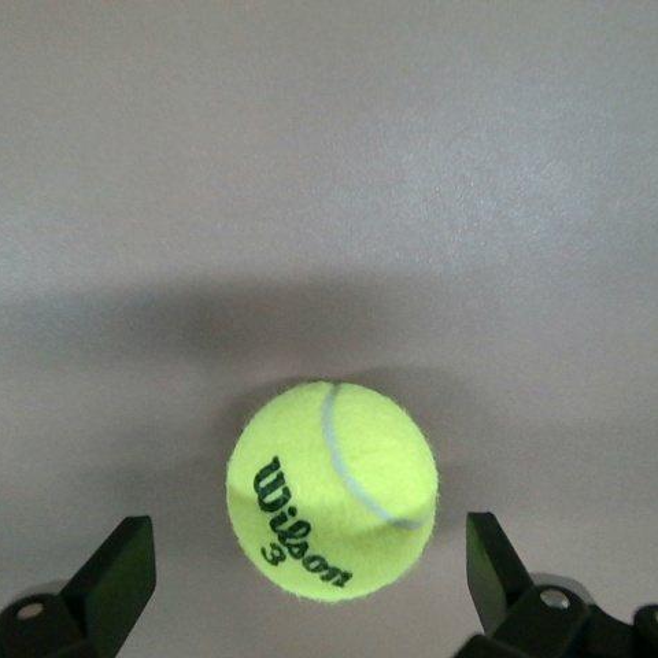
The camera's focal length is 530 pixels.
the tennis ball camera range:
14 cm
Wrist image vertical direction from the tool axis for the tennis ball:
up
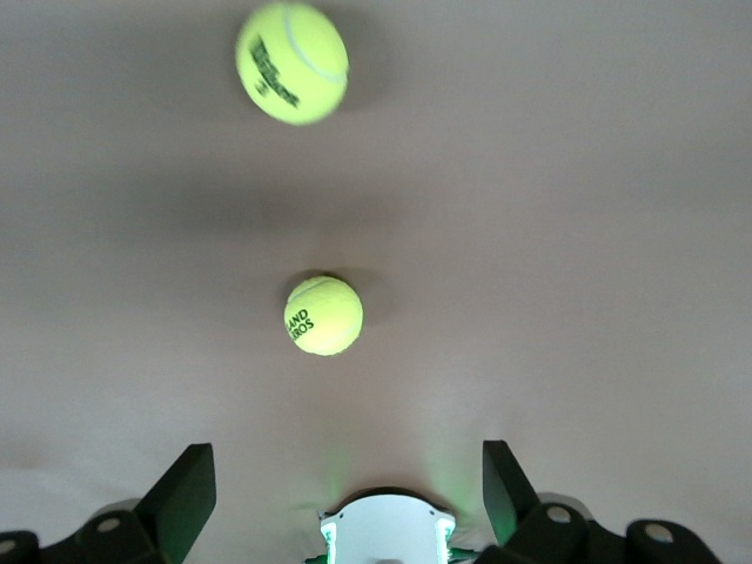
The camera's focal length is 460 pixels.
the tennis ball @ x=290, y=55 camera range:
26 cm
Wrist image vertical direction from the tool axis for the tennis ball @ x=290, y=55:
up
